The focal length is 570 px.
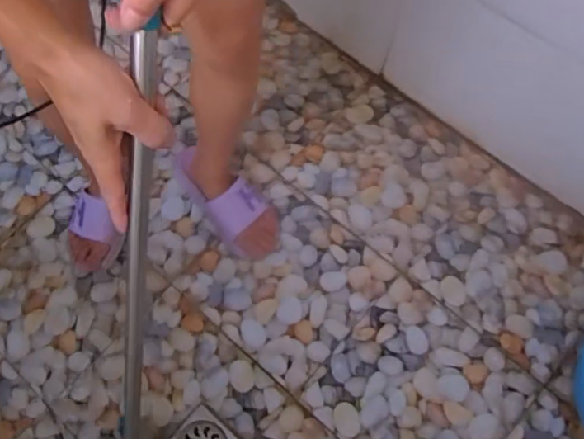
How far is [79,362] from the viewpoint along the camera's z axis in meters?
0.98

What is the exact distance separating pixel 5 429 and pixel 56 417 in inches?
3.53

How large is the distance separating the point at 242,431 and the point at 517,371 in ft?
1.60

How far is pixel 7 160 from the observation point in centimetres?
113.1

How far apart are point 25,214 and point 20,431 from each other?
16.50 inches

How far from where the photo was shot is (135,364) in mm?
559

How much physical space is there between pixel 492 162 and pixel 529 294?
0.27 metres

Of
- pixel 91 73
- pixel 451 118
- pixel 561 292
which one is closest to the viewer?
pixel 91 73

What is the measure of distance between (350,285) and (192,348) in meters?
0.32

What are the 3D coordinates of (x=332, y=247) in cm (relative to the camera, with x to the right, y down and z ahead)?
(7.5, 5.5, 108.9)

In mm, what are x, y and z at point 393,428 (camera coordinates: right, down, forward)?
(170, 355, 961)

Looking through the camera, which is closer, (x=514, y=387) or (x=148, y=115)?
(x=148, y=115)

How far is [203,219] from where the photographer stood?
1082 millimetres

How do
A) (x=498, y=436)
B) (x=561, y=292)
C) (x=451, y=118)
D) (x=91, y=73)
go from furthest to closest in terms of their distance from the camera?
(x=451, y=118)
(x=561, y=292)
(x=498, y=436)
(x=91, y=73)

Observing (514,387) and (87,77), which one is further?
(514,387)

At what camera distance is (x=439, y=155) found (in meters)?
1.18

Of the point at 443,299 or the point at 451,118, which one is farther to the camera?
the point at 451,118

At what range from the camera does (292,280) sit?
106.9 centimetres

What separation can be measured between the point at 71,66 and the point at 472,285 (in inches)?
34.55

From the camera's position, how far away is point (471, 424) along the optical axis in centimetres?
97.3

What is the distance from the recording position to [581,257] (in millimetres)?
1104

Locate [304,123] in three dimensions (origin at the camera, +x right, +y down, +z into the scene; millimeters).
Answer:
(25, -203, 1218)

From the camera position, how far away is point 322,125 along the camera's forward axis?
1.21m
